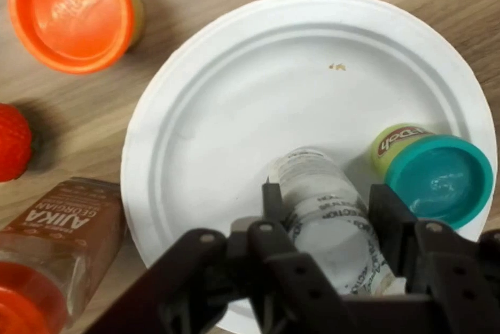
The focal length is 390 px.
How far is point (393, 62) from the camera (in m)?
0.217
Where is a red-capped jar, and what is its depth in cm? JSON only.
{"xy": [73, 216], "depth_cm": 19.9}
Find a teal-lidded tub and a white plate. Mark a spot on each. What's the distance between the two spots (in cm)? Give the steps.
Teal-lidded tub: pixel (438, 182), depth ~ 19.4 cm
White plate: pixel (244, 121), depth ~ 23.4 cm
Gap in the image plane ~ 10.3 cm
Depth gap = 23.4 - 19.4 = 4.0 cm
Total distance = sqrt(gap in the image plane**2 + depth gap**2) = sqrt(10.3**2 + 4.0**2) = 11.0 cm
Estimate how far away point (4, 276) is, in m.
0.151
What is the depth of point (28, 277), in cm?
15.5
